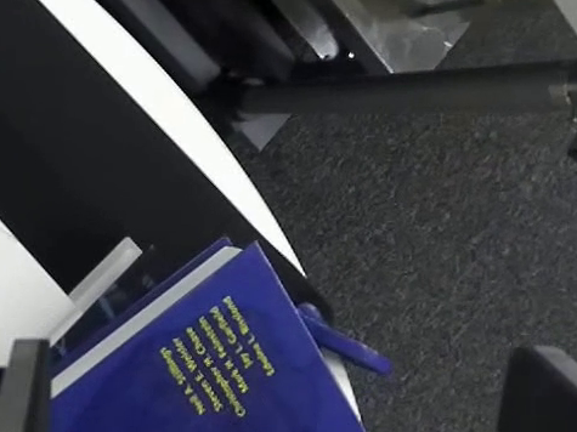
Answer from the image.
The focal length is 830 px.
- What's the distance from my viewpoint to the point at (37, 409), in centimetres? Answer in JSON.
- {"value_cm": 12.6}
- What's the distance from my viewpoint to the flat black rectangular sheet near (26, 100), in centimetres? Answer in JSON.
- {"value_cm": 44.0}
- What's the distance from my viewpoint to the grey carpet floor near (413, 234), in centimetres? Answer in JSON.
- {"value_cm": 154.5}
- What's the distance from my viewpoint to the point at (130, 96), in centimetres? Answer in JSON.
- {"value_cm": 47.2}
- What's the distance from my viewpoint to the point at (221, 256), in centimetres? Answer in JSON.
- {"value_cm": 44.1}
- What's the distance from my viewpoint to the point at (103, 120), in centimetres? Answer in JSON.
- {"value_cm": 46.5}
